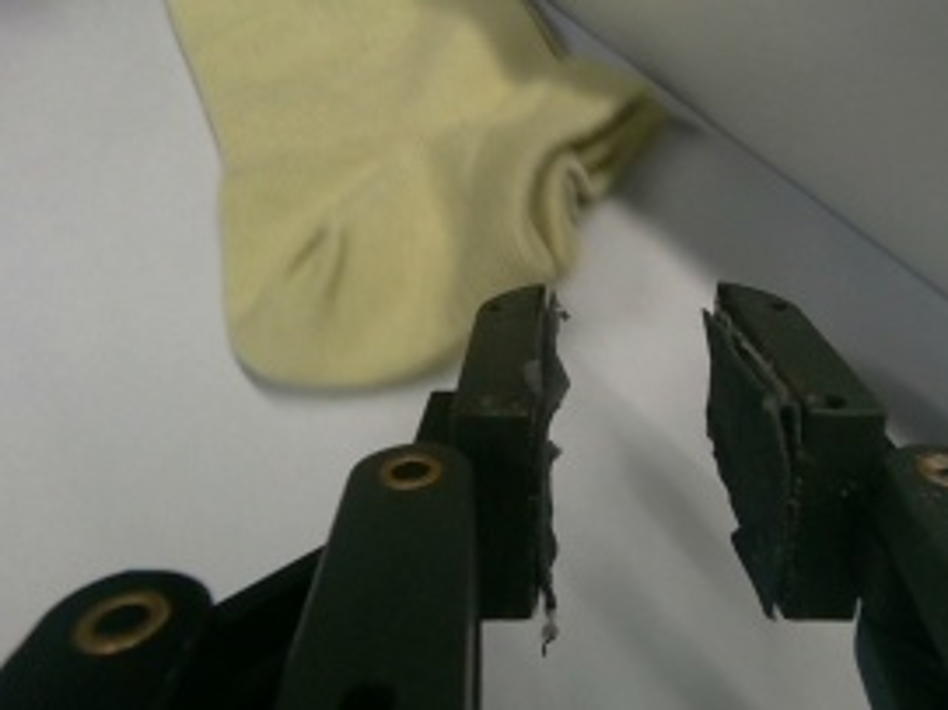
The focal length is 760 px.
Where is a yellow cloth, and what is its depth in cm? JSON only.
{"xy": [421, 138], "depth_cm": 17.5}
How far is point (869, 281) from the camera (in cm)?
14.8
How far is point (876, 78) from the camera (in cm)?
11.8
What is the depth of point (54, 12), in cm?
21.1
